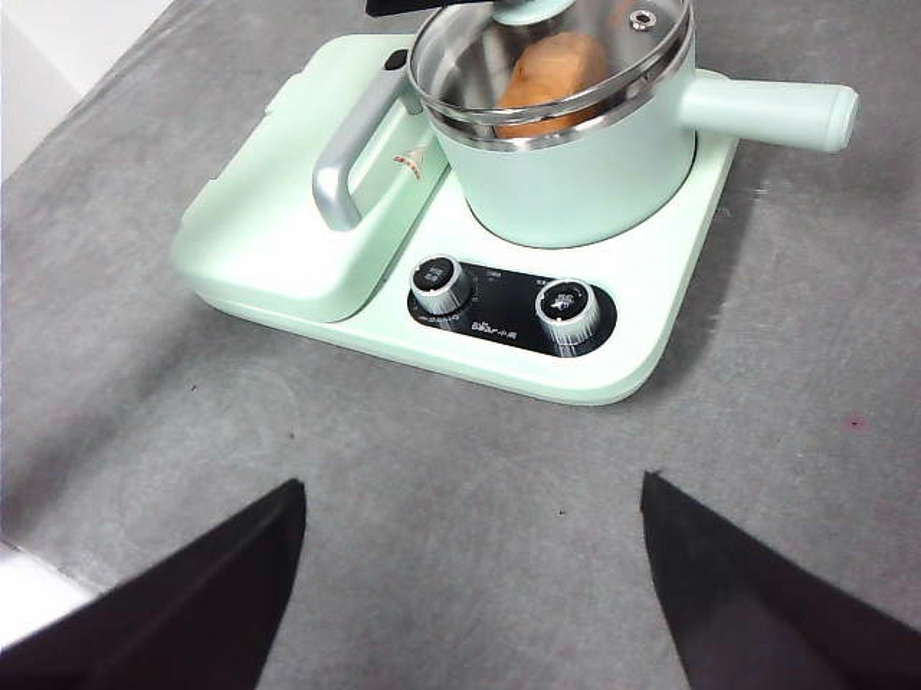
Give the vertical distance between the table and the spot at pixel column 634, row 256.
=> 5.5 cm.
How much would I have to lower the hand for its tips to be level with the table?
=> 24.5 cm.
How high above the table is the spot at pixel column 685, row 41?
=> 14.2 cm.
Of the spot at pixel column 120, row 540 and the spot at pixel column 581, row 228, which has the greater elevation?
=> The spot at pixel column 581, row 228.
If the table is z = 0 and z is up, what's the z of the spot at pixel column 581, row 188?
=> 10.3 cm.
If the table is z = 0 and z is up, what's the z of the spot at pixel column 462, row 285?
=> 6.7 cm.
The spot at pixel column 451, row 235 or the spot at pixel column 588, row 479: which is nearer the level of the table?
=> The spot at pixel column 588, row 479.
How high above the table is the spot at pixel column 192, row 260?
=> 8.6 cm.
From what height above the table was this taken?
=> 35.9 cm.
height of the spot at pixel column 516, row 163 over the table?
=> 12.7 cm.
